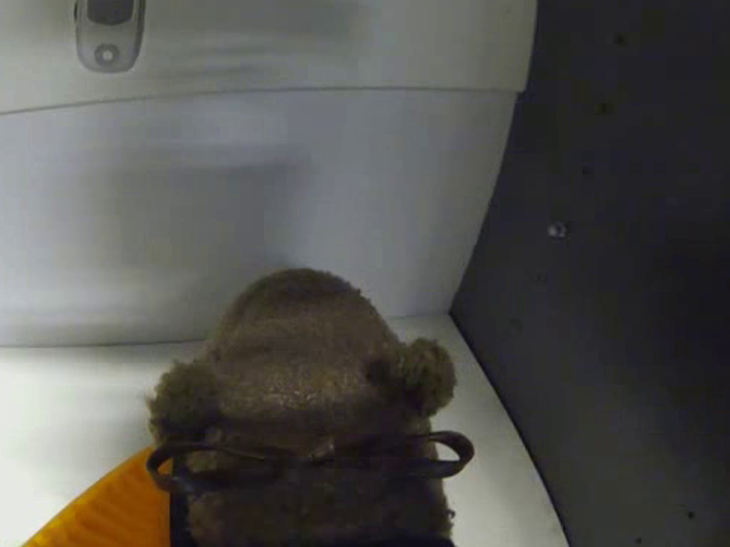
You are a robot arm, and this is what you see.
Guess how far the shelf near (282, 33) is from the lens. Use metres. approximately 0.159m
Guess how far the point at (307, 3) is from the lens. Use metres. approximately 0.153m
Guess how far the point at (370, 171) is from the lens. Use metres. approximately 0.218m
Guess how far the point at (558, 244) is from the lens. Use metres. approximately 0.213m
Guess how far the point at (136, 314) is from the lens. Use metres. approximately 0.236m
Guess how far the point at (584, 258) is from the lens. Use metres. approximately 0.198m
